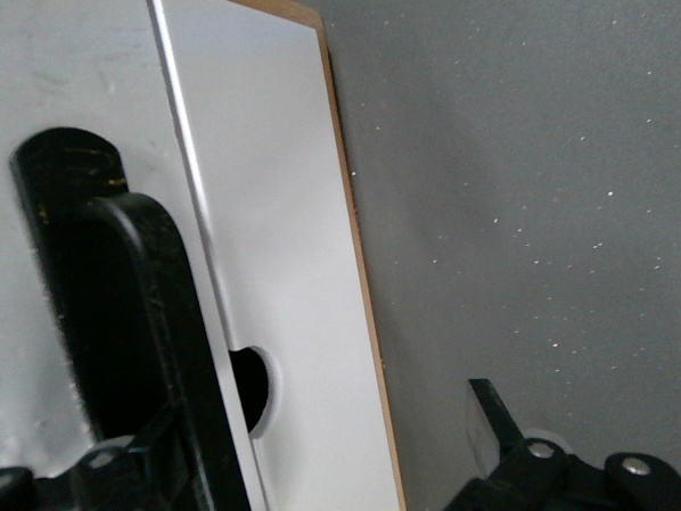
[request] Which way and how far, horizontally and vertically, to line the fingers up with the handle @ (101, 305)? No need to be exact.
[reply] Left 3 inches and up 2 inches.
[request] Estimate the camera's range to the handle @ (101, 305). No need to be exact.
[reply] Approximately 5 inches.
